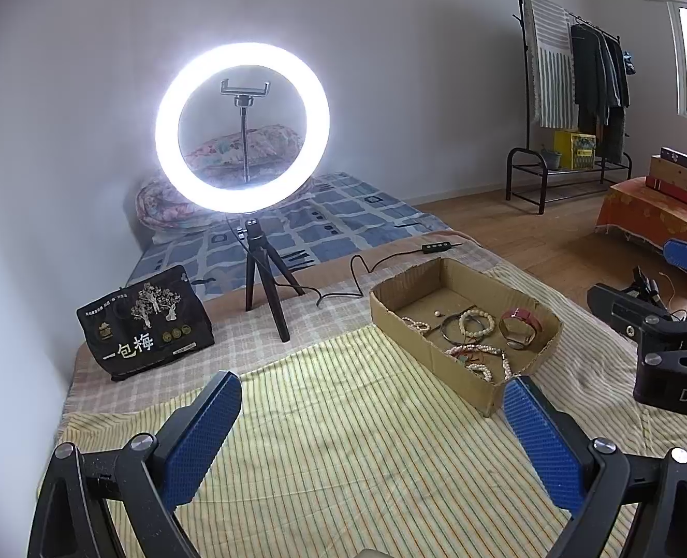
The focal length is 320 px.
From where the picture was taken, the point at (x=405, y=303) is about five hundred thirty-seven millimetres away.
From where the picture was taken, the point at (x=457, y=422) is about three hundred thirty-four millimetres away.
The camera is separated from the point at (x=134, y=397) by four hundred twenty-five millimetres.
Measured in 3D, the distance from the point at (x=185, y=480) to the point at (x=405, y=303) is four hundred ninety-three millimetres.
